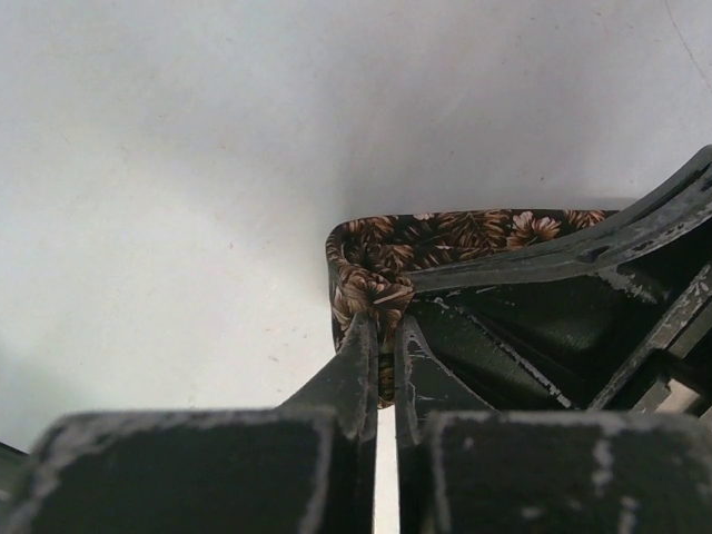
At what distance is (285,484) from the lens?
0.104ft

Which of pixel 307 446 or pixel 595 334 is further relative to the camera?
pixel 595 334

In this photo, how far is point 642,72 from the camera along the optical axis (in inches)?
7.66

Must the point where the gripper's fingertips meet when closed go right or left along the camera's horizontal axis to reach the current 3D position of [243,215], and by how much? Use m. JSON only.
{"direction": "left", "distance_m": 0.051}

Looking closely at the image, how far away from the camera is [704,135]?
21.3 centimetres

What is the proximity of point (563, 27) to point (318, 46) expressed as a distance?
0.10 metres

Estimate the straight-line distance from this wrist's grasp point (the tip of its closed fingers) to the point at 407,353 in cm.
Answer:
4.3

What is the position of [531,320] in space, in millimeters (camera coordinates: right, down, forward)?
(52, 16, 137)

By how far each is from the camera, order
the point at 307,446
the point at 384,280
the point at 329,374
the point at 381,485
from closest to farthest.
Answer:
the point at 307,446 → the point at 381,485 → the point at 329,374 → the point at 384,280

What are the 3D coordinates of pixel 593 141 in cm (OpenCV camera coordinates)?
(10.4, -5.5, 19.9)

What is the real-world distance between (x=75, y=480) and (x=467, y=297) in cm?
12.2

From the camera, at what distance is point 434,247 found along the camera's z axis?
188 millimetres

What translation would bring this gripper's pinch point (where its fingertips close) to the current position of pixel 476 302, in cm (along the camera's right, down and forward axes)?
(2.6, -0.7, -0.7)

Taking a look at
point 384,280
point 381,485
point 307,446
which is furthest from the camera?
point 384,280

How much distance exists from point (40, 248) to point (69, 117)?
4.4 centimetres

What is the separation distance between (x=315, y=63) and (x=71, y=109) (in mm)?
77

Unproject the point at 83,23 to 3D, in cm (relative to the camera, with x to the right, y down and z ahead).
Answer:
(-7.9, -7.1, 14.7)

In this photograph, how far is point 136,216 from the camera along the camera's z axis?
0.17 metres

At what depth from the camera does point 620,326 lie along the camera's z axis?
0.411ft

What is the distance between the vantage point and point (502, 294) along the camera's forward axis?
0.14 meters

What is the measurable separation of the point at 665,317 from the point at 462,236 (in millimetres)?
91

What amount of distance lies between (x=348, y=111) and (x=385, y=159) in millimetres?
22

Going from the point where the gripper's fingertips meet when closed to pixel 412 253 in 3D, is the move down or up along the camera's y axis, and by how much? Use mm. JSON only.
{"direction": "up", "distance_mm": 23}

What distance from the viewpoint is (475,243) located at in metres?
0.19

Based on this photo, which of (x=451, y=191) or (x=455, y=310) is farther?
(x=451, y=191)

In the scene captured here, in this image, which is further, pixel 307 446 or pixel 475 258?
pixel 475 258

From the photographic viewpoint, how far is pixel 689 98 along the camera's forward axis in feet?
0.67
